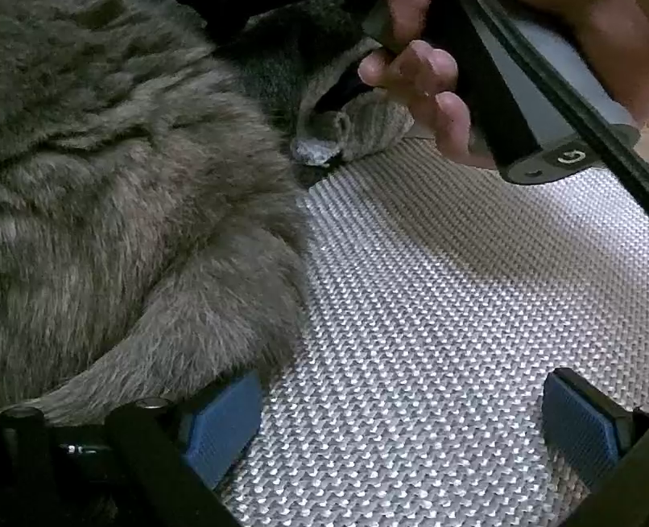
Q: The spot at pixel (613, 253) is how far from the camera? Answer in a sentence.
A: Measured from the camera, the spot at pixel (613, 253) is 24.6 cm away.
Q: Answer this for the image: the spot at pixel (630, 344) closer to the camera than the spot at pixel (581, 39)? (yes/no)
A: no
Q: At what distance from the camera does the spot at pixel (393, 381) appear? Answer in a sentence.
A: Measured from the camera, the spot at pixel (393, 381) is 18.2 cm away.
